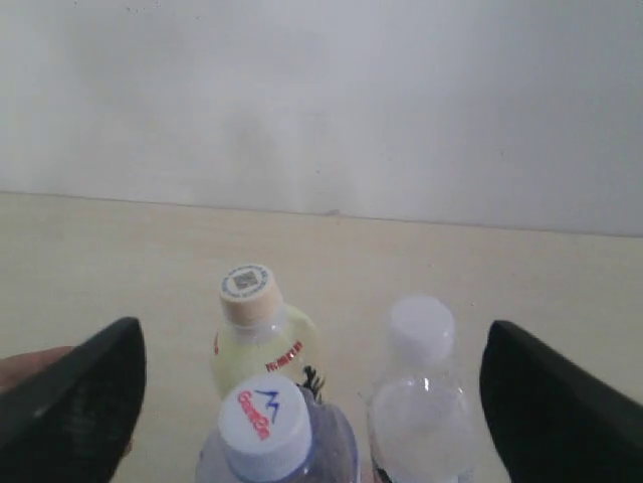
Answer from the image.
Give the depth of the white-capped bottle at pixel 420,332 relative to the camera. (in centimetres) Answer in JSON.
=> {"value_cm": 23.1}
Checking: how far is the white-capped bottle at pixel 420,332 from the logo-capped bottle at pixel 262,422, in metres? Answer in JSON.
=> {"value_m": 0.090}
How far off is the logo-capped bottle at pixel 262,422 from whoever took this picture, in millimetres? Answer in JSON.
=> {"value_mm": 173}
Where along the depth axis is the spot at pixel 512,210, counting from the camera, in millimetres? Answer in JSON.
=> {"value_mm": 611}
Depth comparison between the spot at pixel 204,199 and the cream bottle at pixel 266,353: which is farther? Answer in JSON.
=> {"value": "spot at pixel 204,199"}
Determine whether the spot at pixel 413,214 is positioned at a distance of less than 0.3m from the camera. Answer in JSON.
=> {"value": false}
